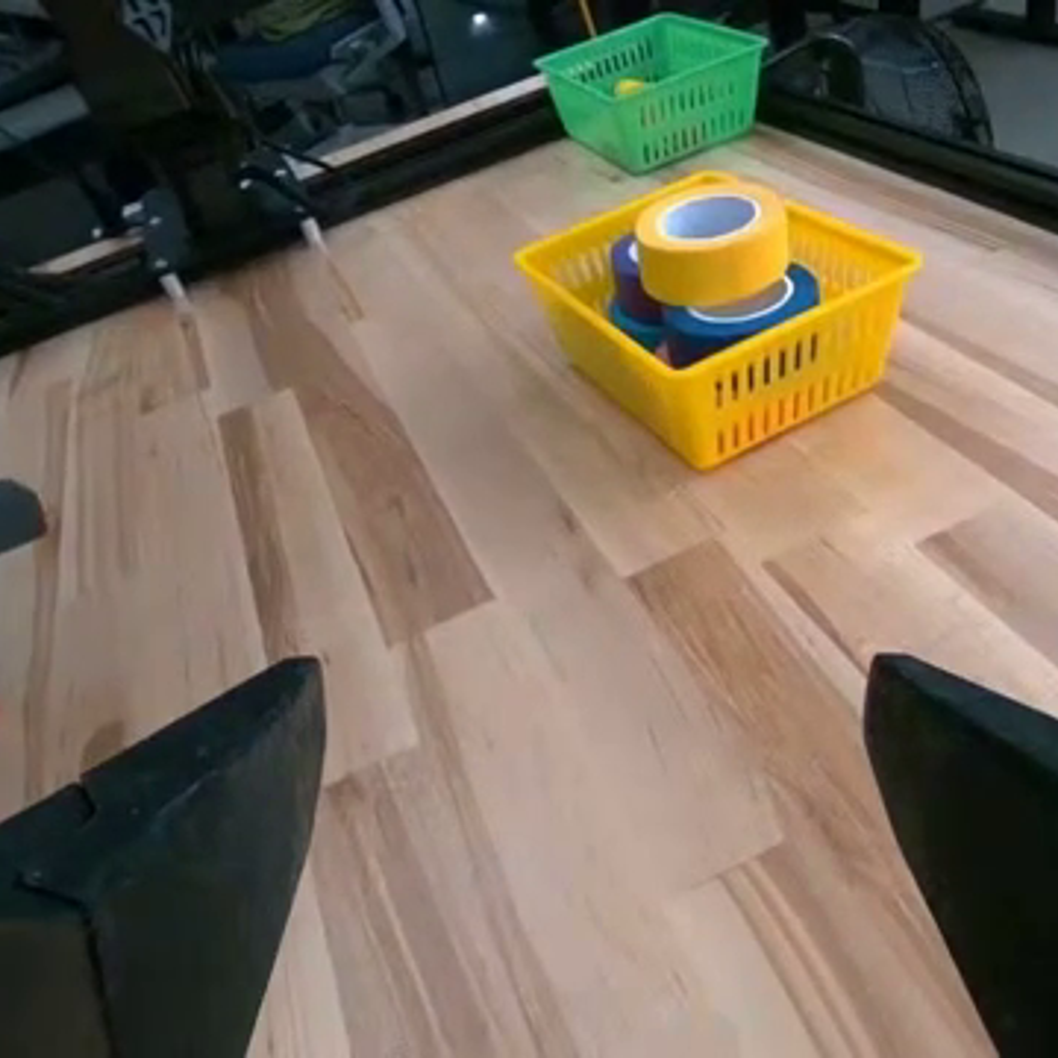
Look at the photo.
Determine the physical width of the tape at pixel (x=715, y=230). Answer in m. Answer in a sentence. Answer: A gripper closing on the tape at pixel (x=715, y=230) needs an opening of about 0.056 m.
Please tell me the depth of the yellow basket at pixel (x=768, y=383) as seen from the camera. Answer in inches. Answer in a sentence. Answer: The range from the camera to the yellow basket at pixel (x=768, y=383) is 14.1 in.
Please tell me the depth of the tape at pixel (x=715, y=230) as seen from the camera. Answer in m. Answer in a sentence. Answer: The range from the camera to the tape at pixel (x=715, y=230) is 0.389 m.
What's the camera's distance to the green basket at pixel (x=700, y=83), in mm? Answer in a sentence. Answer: The range from the camera to the green basket at pixel (x=700, y=83) is 609 mm.
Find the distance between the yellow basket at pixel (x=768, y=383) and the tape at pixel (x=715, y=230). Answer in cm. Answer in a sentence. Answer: In the real scene, the yellow basket at pixel (x=768, y=383) and the tape at pixel (x=715, y=230) are separated by 7.5 cm, point to point.
